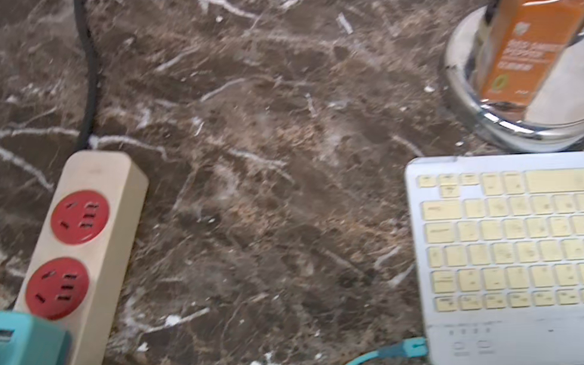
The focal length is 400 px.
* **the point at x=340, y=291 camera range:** 27 centimeters
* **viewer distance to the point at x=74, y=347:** 24 centimeters
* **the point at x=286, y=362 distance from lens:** 25 centimeters
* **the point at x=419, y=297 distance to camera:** 26 centimeters
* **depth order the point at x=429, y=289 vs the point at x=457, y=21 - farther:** the point at x=457, y=21
